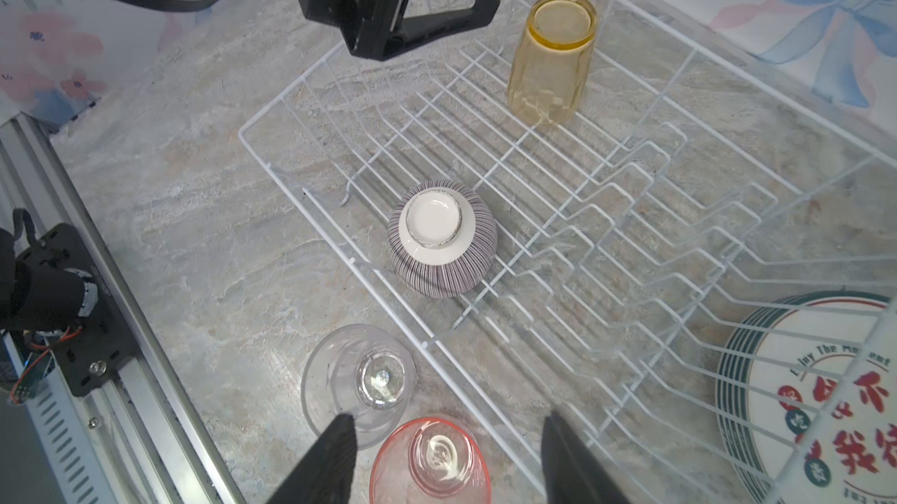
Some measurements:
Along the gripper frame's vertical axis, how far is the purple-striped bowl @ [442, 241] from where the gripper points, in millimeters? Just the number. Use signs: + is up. -44
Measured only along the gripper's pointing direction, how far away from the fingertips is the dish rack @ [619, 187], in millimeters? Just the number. 293
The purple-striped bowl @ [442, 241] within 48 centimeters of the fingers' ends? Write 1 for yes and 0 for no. 1
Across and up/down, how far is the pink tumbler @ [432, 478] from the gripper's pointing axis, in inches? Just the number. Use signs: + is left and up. (0.5, -9.2)
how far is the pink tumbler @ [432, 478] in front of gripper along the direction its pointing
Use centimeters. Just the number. 12.4
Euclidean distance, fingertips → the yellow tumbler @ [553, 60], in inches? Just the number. 12.1
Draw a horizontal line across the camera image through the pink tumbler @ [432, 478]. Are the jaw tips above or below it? above
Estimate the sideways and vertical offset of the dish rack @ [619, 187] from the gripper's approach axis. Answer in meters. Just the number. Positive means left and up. (-0.192, -0.033)
